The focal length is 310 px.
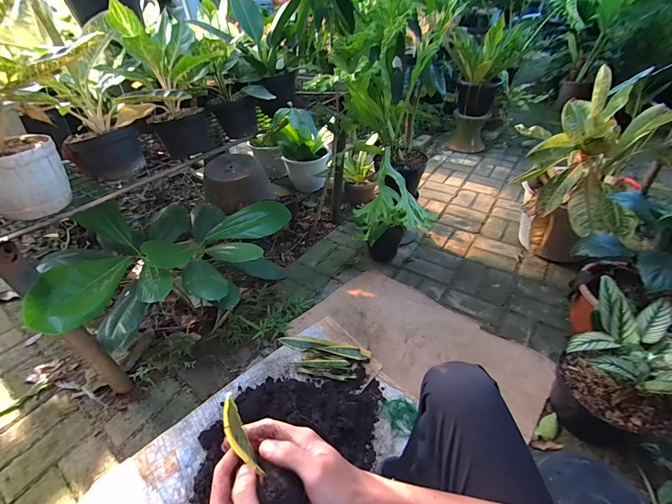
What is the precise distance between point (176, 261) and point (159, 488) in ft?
1.767

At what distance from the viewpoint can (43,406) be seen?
91.0 cm

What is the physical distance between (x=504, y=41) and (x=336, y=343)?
2.277 metres

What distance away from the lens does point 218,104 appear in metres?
0.913

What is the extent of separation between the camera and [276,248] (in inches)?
57.93

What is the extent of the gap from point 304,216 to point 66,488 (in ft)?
4.325

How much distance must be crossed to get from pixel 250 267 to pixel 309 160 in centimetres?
92.0

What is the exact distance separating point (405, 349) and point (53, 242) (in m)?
1.711

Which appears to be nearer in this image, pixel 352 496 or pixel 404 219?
pixel 352 496

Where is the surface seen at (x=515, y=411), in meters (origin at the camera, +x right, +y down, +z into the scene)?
(0.499, 0.443, 0.862)

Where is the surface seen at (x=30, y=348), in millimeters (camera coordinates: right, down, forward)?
(-1042, 331, 1057)

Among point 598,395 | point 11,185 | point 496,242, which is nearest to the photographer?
point 11,185

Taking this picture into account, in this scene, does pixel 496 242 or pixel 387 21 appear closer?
pixel 387 21

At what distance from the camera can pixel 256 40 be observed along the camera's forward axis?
39.24 inches

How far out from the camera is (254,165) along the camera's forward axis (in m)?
1.400

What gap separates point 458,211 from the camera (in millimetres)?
1675

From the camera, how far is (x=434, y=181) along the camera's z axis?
1959 mm

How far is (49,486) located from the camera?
76.6cm

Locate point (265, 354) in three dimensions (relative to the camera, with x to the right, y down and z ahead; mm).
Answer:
(-232, 335, 1016)

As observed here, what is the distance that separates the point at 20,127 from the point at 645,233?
2172 millimetres

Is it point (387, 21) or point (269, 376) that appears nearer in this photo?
point (269, 376)

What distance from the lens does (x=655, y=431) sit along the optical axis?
680 mm

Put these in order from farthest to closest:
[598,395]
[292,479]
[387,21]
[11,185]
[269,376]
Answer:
[387,21] > [269,376] > [598,395] > [11,185] > [292,479]
